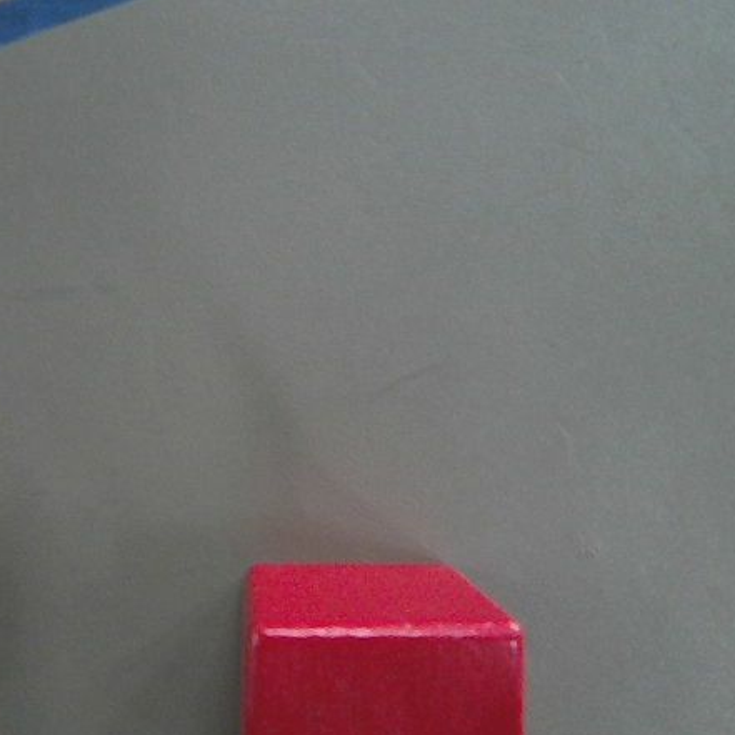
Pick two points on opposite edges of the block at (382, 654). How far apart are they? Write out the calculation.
Actual size ≈ 5.0 cm
Opposite edges: (244, 654), (524, 654)
Apparent size = 524 − 244 = 280 px
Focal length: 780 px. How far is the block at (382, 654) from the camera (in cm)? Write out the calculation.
Distance = focal length × actual size / apparent size = 780 × 5.0 / 280 = 13.9 cm
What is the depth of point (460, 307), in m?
0.192
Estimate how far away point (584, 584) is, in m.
0.192
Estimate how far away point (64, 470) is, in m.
0.181
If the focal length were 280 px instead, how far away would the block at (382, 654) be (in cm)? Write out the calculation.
Distance = focal length × actual size / apparent size = 280 × 5.0 / 280 = 5.0 cm
